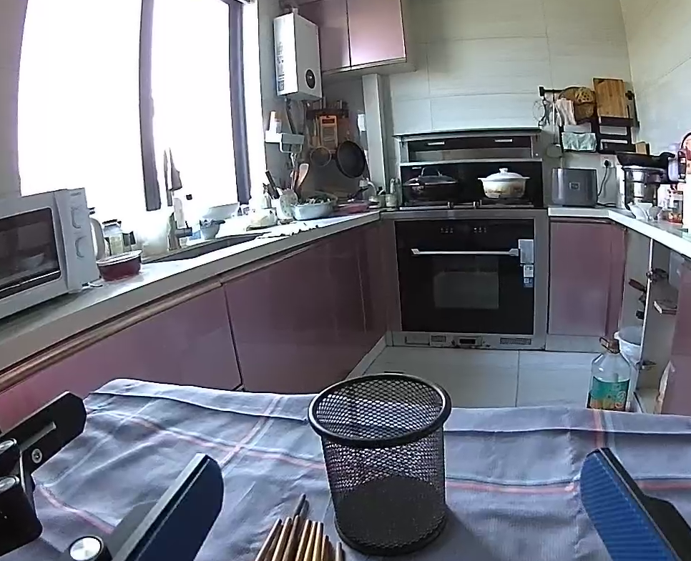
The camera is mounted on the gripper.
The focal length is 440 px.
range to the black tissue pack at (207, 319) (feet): Not in this picture
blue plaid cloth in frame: 1
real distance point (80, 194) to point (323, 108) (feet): 7.1
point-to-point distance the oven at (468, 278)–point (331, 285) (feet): 2.8
